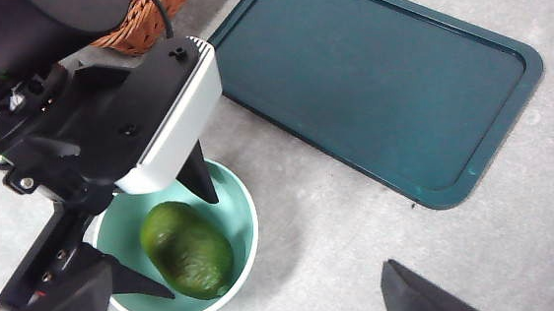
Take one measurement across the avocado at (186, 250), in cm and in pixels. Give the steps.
Real span: about 5.1 cm
Endpoints: (158, 272), (217, 228)
Span in the image = sqrt((217 - 158)^2 + (272 - 228)^2) = 74 px
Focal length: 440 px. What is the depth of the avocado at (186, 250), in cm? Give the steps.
Distance from the camera = focal length * real span / span in the image = 440 * 5.1 / 74 = 30.3 cm
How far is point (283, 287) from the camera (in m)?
0.34
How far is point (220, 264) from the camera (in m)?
0.31
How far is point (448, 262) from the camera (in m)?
0.32
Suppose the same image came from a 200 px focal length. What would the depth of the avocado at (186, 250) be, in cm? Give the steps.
Distance from the camera = focal length * real span / span in the image = 200 * 5.1 / 74 = 13.8 cm
